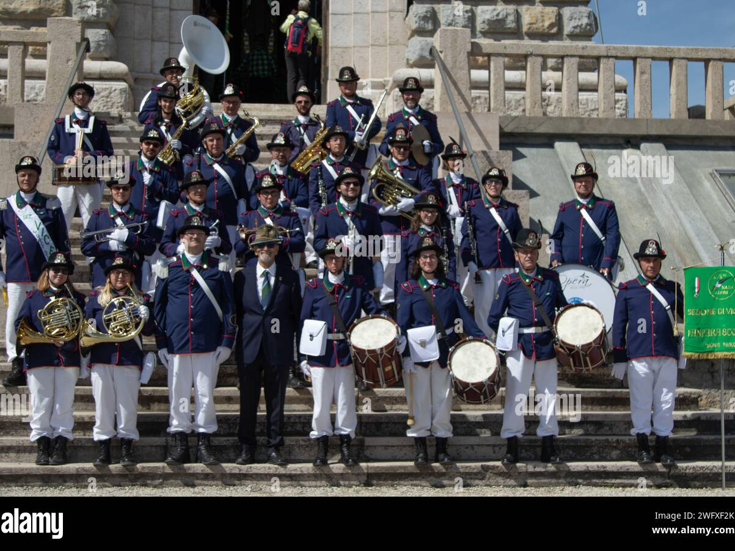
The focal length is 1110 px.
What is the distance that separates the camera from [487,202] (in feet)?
38.6

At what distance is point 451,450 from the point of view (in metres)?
10.1

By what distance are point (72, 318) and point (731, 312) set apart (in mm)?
5854

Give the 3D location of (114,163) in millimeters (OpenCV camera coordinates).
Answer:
(-2779, -1232, 12227)

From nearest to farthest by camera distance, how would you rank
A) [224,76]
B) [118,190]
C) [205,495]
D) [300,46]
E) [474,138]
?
[205,495] → [118,190] → [474,138] → [300,46] → [224,76]

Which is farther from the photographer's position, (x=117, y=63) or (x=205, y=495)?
(x=117, y=63)

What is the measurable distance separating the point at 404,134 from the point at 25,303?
14.6ft

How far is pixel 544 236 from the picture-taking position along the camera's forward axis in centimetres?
1316

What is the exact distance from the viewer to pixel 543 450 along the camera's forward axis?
9945 mm

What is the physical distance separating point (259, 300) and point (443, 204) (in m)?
2.75

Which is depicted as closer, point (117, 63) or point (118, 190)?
point (118, 190)

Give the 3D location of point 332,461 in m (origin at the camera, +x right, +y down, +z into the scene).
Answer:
(-0.31, 1.64, 9.82)

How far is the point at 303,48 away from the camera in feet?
54.4

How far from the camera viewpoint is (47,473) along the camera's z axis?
942 cm

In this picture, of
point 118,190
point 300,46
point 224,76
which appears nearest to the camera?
point 118,190

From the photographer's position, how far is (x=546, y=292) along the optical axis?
33.5 feet

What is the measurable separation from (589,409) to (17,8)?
33.7ft

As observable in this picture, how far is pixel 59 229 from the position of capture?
36.1 feet

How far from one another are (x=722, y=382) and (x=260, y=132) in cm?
762

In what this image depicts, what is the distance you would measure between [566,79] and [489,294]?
441 cm

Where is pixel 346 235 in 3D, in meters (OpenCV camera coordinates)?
(-0.21, -0.40, 11.05)

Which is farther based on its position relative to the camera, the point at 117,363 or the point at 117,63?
the point at 117,63

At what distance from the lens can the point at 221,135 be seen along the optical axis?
11.9m
